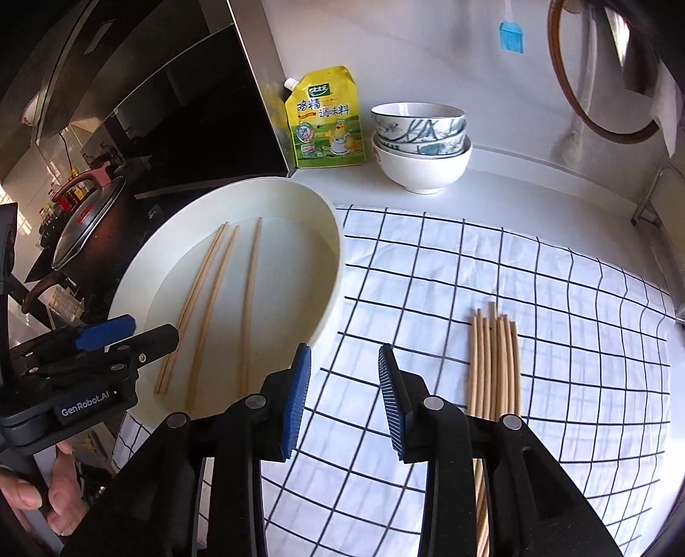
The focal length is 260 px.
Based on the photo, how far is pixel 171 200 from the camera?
501 mm

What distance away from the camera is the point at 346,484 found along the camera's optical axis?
0.170 metres

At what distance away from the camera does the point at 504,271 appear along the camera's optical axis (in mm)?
246

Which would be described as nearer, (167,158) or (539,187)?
(539,187)

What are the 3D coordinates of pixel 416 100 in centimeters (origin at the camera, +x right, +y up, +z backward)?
(10.8, 28.5, -30.6)

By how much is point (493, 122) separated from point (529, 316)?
0.950ft

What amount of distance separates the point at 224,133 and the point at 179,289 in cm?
28.1

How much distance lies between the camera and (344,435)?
0.635 feet

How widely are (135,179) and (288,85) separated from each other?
1.853ft

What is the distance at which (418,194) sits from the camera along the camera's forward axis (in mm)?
341

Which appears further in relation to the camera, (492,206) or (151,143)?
(151,143)

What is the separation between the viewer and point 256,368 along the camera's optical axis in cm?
21.3

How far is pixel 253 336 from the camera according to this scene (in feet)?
0.760

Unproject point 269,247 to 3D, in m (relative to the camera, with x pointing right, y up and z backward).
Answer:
(-0.086, 0.050, -0.291)

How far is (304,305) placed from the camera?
241 millimetres

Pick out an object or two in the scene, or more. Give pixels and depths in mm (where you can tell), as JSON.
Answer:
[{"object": "checked cloth", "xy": [428, 279], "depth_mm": 259}, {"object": "yellow seasoning pouch", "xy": [328, 118], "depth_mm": 359}, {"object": "basin", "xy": [330, 223]}]

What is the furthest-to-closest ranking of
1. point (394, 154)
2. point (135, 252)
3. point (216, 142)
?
1. point (216, 142)
2. point (135, 252)
3. point (394, 154)

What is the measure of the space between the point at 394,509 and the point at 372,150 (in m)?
0.472
